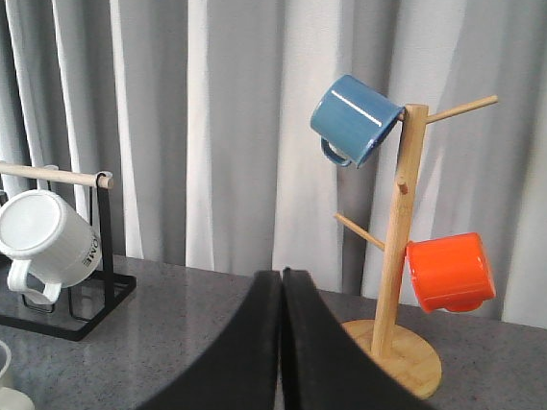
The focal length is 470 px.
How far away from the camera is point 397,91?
57.5 cm

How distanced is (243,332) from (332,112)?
388 millimetres

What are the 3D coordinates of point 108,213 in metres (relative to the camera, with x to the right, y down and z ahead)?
(-0.200, 0.010, 0.578)

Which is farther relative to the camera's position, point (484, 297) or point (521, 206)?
point (521, 206)

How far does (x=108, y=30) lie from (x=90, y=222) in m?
0.272

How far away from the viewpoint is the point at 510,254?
0.609 meters

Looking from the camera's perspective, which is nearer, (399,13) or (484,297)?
(484,297)

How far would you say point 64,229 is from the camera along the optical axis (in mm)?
506

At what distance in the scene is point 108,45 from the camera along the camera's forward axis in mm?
671

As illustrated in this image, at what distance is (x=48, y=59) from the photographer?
27.67 inches

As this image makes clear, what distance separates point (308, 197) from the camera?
650 millimetres

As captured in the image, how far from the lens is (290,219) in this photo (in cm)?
67.1

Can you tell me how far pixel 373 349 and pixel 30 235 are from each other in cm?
38.6

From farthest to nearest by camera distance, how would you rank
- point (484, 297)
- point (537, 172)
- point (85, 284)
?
point (85, 284) > point (537, 172) > point (484, 297)

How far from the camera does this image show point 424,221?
0.598 meters

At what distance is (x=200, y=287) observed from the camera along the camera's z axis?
67.5 centimetres

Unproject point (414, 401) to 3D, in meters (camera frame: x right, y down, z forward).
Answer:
(0.018, 0.025, 0.060)

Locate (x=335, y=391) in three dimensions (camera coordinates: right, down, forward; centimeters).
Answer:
(0.8, 2.5, 6.4)

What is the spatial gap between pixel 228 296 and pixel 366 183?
244 millimetres

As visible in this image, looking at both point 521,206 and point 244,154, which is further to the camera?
point 244,154

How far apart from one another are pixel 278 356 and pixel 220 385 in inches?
0.96

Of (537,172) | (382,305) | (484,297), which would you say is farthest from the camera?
(537,172)

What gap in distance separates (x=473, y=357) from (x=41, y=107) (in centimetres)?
69.2
